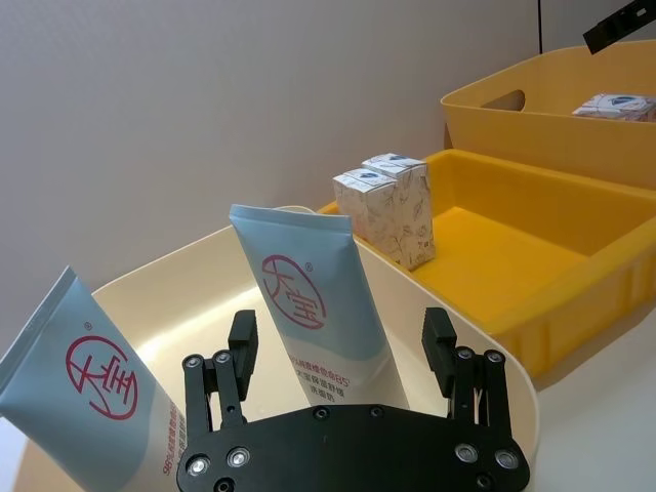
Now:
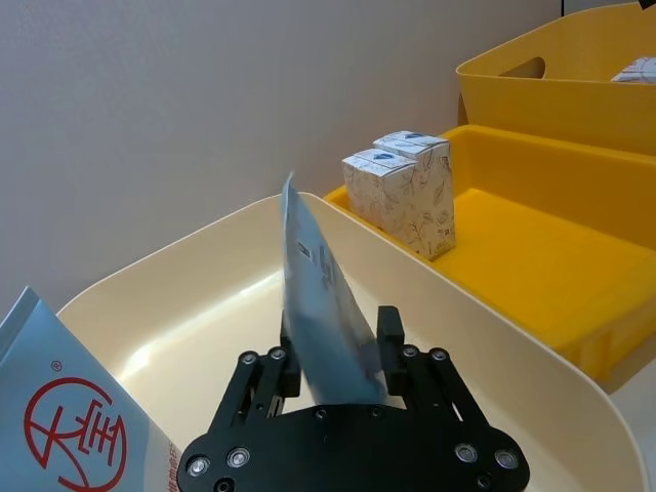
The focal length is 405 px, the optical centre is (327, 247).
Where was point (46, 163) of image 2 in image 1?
[74, 174]
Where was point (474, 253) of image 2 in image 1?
[450, 264]
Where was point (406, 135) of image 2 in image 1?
[390, 157]
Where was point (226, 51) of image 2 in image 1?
[233, 81]
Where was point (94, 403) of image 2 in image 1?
[114, 358]
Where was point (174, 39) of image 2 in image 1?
[189, 70]
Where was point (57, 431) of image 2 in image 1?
[88, 371]
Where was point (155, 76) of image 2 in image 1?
[171, 101]
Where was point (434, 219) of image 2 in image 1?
[413, 232]
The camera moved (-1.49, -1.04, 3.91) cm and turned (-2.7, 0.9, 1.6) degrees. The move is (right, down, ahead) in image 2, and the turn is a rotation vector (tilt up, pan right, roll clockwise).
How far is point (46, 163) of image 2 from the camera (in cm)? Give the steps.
Match in image 1: (74, 174)
Lens distortion: small
Corrected for the turn = (74, 174) rotated by (2.7, -0.9, -1.6) degrees = (60, 161)
Disparity in x = 60 - 46 = 14 px
Pixels from centre = 60 - 327 = -267 px
Depth = (focal length · move right - pixels from centre · move ahead) / disparity = (405 · (-1.49) - (-267) · 3.91) / 14 = (-603.45 - (-1043.97)) / 14 = 440.52 / 14 = 31.5 cm
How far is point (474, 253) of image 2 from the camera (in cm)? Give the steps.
Match in image 1: (450, 264)
Lens distortion: small
Corrected for the turn = (450, 264) rotated by (2.7, -0.9, -1.6) degrees = (443, 242)
Disparity in x = 443 - 474 = -31 px
Pixels from centre = 443 - 327 = 116 px
Depth = (focal length · move right - pixels from centre · move ahead) / disparity = (405 · (-1.49) - 116 · 3.91) / (-31) = (-603.45 - 453.56) / (-31) = -1057.01 / (-31) = 34.1 cm
